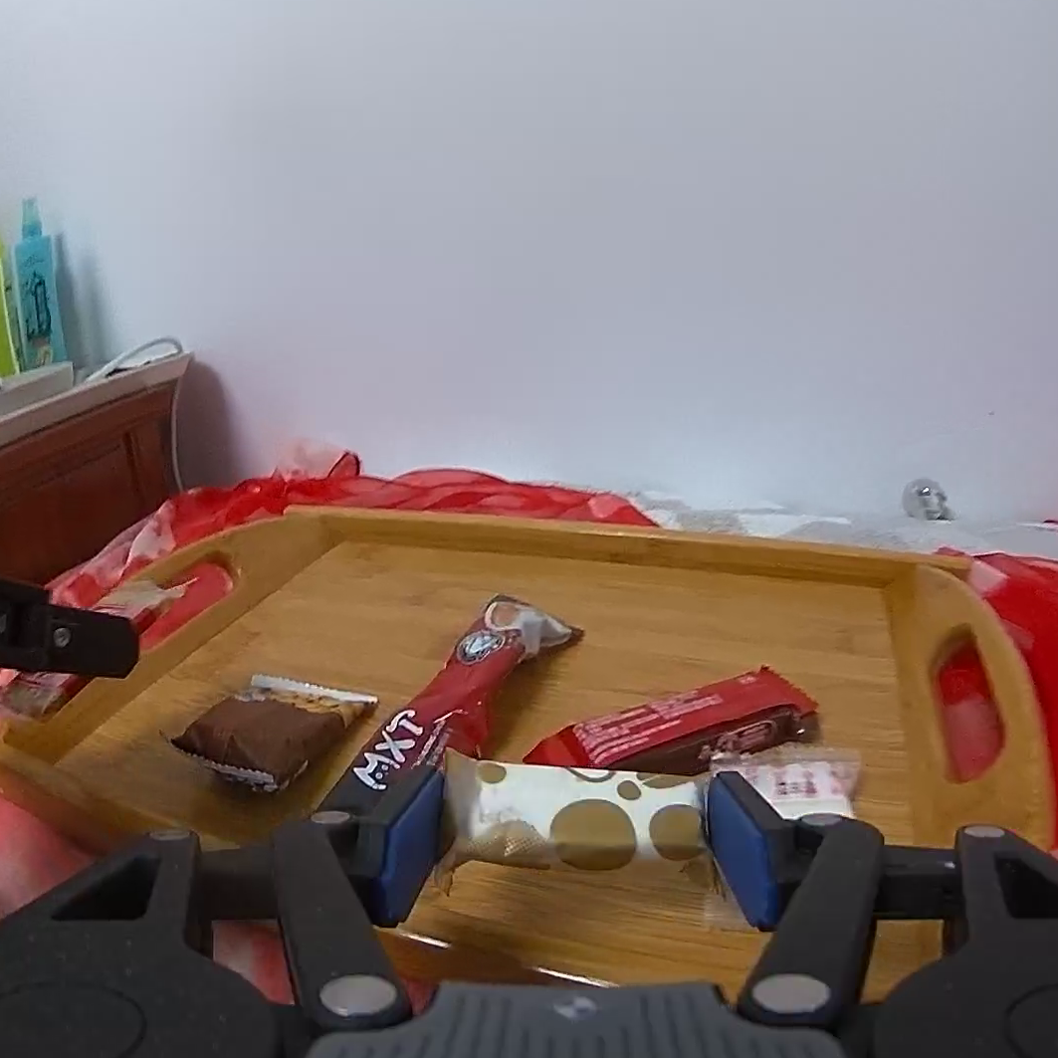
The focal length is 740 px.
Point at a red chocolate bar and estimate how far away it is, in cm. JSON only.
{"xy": [512, 631], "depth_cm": 26.2}
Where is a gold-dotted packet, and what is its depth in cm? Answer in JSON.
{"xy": [523, 815], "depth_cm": 13.2}
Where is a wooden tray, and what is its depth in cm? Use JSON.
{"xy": [339, 595], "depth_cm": 34.6}
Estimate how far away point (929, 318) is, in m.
0.463
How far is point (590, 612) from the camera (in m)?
0.318
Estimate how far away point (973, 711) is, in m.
0.225
